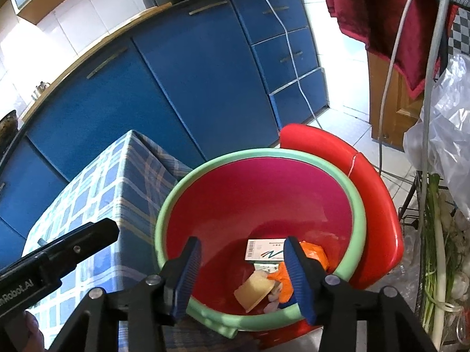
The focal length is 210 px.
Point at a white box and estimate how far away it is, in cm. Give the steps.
Position in the image: (264, 251)
Edges: (265, 238), (265, 263)
Size in the image = 263 - 238 = 25 px
Real size ≈ 5.2 cm
Distance from the camera = focal length * real size / size in the image = 210 * 5.2 / 25 = 43.7 cm
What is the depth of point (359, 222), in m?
0.17
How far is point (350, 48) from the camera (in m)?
0.67
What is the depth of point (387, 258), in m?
0.16
